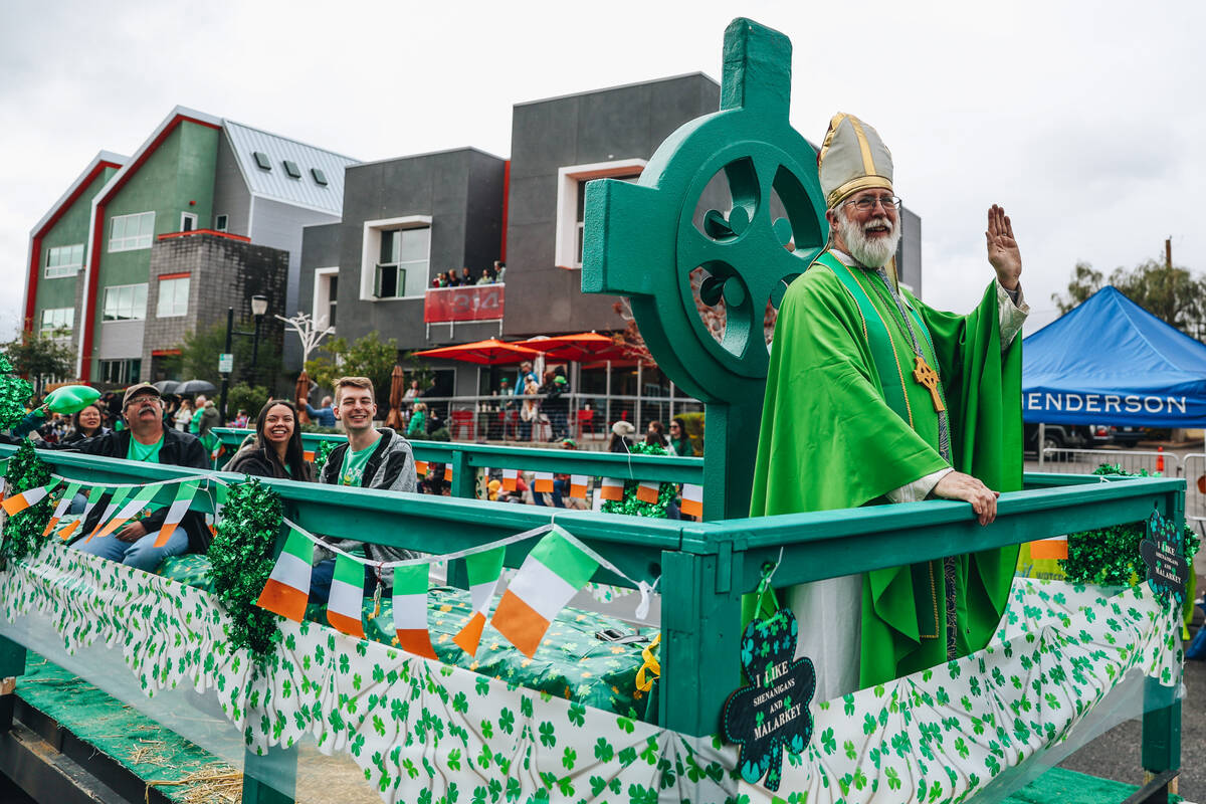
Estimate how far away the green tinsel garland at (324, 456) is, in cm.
718.0
